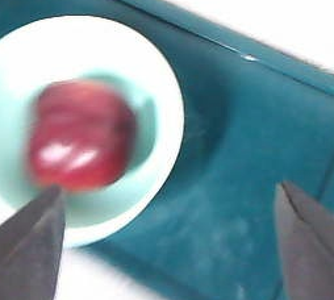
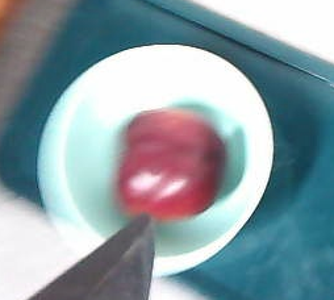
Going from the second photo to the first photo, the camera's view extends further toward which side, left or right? Right
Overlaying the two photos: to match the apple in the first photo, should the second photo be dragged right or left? Left
